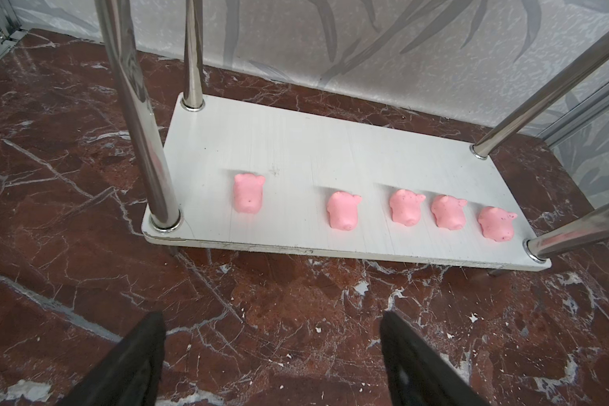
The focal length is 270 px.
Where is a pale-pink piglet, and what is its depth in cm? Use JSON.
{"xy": [404, 203], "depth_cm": 31.2}
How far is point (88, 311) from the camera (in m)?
0.260
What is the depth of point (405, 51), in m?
0.530
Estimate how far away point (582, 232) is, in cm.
30.3
